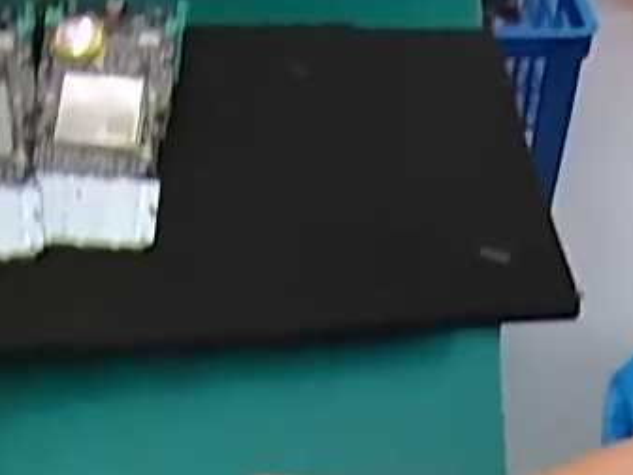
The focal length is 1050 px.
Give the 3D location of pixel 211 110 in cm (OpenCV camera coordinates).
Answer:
(-6.4, -7.8, 63.5)

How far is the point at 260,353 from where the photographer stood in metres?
0.457

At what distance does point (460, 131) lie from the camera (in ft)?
2.165

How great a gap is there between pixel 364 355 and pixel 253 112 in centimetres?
22.5

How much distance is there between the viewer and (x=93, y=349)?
0.443 meters

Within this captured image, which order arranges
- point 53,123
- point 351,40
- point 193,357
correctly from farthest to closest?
1. point 351,40
2. point 53,123
3. point 193,357

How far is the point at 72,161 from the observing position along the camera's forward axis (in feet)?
1.620

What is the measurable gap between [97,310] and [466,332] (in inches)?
6.47

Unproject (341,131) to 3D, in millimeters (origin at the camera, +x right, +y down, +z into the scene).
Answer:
(16, -67, 656)

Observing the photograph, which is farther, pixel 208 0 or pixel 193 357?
pixel 208 0

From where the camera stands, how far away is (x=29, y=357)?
17.24 inches

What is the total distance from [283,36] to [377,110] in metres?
0.079

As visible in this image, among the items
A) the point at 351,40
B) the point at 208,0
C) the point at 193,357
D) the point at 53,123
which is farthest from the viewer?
the point at 208,0

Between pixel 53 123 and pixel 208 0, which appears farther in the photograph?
pixel 208 0

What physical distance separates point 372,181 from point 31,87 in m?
0.249

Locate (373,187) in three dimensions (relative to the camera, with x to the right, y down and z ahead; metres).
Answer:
(0.037, -0.033, 0.680)

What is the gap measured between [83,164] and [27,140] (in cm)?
3.0

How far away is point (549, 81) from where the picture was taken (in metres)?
1.378

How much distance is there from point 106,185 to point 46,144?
37 mm

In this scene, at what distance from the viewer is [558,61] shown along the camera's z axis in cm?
135.7

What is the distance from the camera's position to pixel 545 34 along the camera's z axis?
52.80 inches

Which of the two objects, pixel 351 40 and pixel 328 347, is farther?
pixel 351 40

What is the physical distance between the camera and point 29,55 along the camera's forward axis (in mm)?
514
